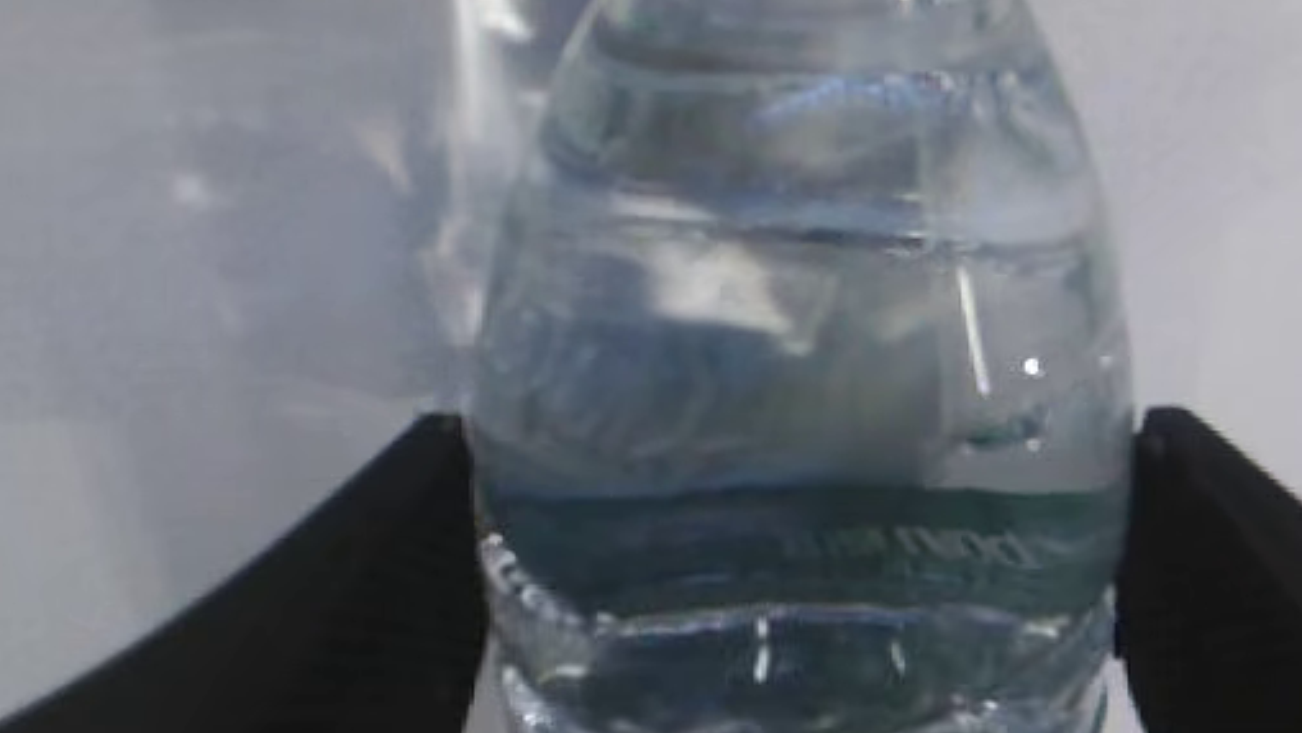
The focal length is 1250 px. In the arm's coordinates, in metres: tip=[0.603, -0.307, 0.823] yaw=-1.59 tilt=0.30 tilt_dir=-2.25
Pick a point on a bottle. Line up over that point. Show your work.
Bottle: pixel (782, 142)
Where the gripper would land: (752, 323)
Gap right in the image ~ 0.005 m
Gap up in the image ~ 0.018 m
Image right, in the arm's axes = (cos(yaw), sin(yaw)) = (cos(-1.59), sin(-1.59)) = (-0.019, -1.000)
Image up, in the arm's axes = (-sin(yaw), cos(yaw)) = (1.000, -0.019)
Move = gap right * image right + gap up * image up = 0.005 * (-0.019, -1.000) + 0.018 * (1.000, -0.019) = (0.018, -0.005) m
Goal = tip + move = (0.603, -0.307) + (0.018, -0.005) = (0.621, -0.312) m
Length of the move = sqrt(0.018**2 + (-0.005)**2) = 0.019 m
Lined up before moving (within 0.02 m)? 0.019 < 0.02, so yes
